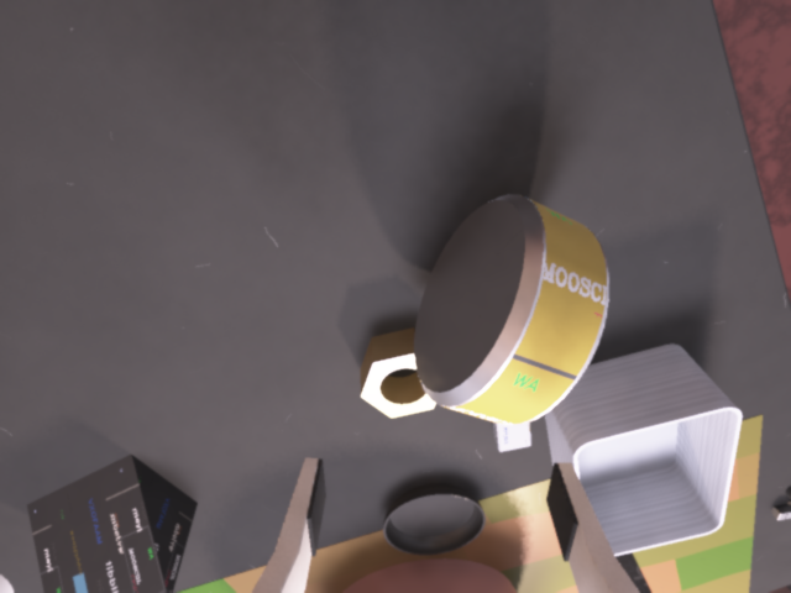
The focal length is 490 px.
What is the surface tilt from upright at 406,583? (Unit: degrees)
17
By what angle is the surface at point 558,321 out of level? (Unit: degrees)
31
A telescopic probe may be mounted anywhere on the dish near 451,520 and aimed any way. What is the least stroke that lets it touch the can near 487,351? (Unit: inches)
5
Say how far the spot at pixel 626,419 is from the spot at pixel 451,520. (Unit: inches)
6
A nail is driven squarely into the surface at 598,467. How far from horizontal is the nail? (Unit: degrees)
90
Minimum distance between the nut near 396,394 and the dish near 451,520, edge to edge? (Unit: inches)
3
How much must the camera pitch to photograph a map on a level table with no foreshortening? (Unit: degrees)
33
